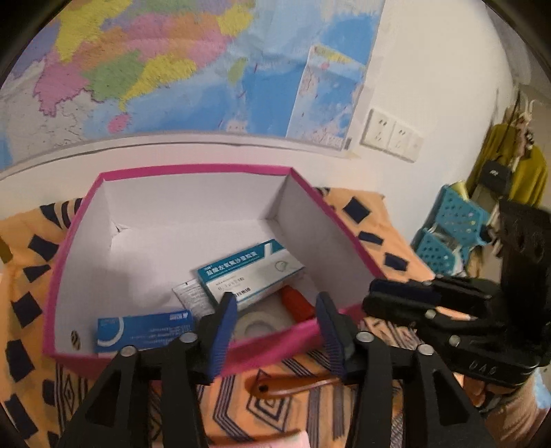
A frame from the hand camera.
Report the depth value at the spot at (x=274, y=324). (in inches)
around 9.1 inches

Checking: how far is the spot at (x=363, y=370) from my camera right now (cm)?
around 6.2 centimetres

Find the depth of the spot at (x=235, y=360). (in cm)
around 13.6 centimetres

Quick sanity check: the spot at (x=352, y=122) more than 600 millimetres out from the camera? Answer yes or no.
no

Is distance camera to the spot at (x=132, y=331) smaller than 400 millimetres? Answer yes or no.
yes

